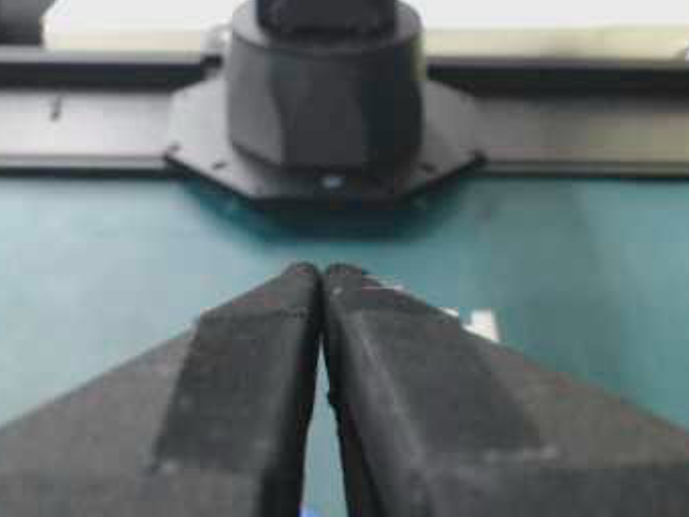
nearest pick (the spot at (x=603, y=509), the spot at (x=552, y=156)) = spot at (x=603, y=509)
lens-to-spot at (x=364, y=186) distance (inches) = 31
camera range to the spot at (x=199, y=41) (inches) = 41
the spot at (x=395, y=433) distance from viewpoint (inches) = 4
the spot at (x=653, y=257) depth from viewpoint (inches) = 30
